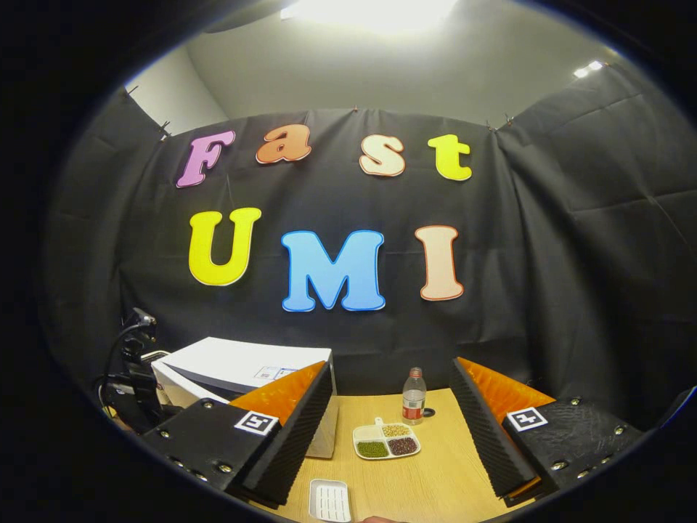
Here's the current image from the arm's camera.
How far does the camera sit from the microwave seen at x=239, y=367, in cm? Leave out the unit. 45.4
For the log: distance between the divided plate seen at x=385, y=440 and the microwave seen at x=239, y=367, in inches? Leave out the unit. 16.1
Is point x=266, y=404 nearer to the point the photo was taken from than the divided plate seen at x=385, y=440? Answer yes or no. yes
